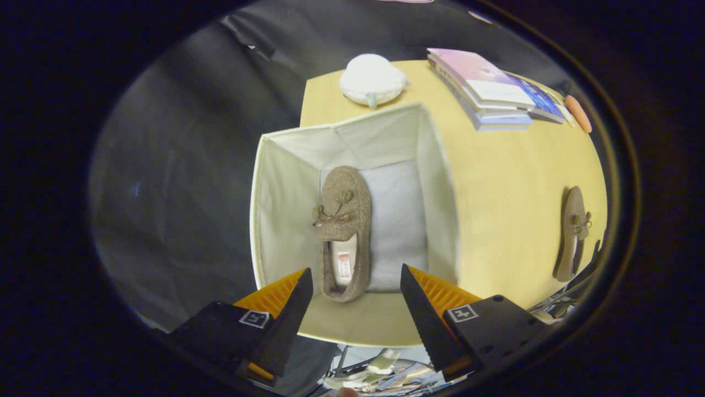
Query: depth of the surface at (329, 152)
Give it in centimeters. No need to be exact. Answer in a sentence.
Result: The surface at (329, 152) is at a depth of 25 centimeters.
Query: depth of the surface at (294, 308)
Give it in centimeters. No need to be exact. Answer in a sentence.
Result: The surface at (294, 308) is at a depth of 9 centimeters.
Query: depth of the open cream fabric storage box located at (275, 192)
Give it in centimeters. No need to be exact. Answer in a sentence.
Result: The open cream fabric storage box located at (275, 192) is at a depth of 22 centimeters.
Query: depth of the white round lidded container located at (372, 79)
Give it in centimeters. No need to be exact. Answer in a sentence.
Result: The white round lidded container located at (372, 79) is at a depth of 27 centimeters.
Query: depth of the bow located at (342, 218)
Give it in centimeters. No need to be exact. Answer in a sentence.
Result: The bow located at (342, 218) is at a depth of 27 centimeters.
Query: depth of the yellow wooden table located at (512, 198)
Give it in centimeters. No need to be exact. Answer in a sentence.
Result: The yellow wooden table located at (512, 198) is at a depth of 24 centimeters.
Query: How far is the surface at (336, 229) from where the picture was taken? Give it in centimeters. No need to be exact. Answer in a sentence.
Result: Seen from the camera, the surface at (336, 229) lies at a depth of 27 centimeters.
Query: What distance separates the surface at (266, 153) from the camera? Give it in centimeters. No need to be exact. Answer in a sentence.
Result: The depth of the surface at (266, 153) is 20 centimeters.
